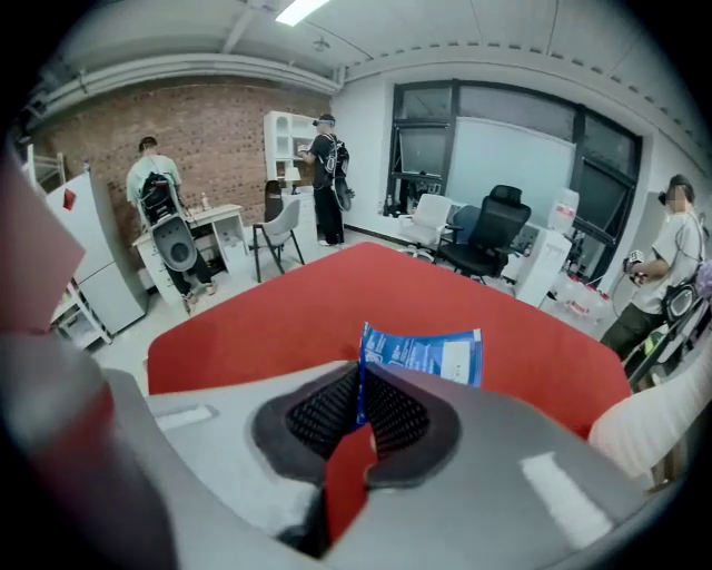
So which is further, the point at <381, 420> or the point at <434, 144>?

It would be the point at <434, 144>.

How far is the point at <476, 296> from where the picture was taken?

1.0 ft, roughly.

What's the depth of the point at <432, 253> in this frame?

7.2 ft, roughly.

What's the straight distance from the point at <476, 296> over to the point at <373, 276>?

About 0.8 ft apart.

